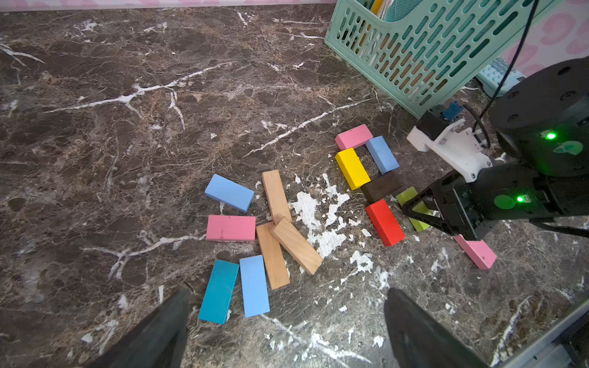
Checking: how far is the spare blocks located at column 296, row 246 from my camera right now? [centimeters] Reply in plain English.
The camera sees the spare blocks located at column 296, row 246 at a depth of 26.3 cm.
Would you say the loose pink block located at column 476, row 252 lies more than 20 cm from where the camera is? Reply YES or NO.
YES
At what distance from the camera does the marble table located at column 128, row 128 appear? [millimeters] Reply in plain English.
The camera sees the marble table located at column 128, row 128 at a depth of 302 mm.
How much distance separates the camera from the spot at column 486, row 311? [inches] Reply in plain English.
The estimated depth of the spot at column 486, row 311 from the camera is 11.8 in.
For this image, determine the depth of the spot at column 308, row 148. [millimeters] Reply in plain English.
The spot at column 308, row 148 lies at roughly 343 mm from the camera.
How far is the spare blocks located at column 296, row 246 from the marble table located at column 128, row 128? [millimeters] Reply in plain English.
Going straight from the spare blocks located at column 296, row 246 to the marble table located at column 128, row 128 covers 291 mm.
